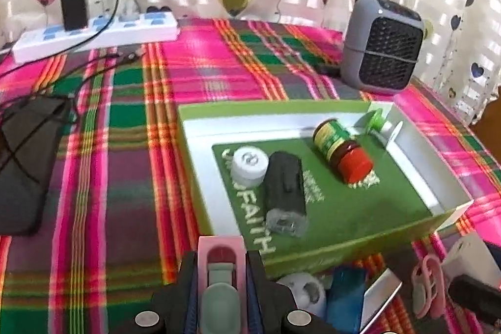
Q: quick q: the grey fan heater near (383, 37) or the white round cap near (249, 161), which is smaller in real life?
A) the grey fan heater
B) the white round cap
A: B
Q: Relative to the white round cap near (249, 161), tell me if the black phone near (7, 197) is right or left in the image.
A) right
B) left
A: B
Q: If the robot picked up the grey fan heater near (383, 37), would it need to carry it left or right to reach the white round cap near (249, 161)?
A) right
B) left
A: B
